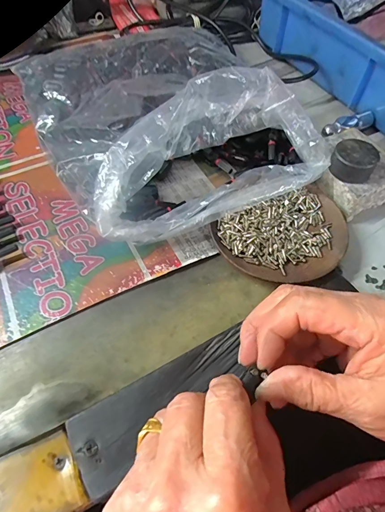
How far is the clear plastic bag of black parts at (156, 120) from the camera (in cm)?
34.2
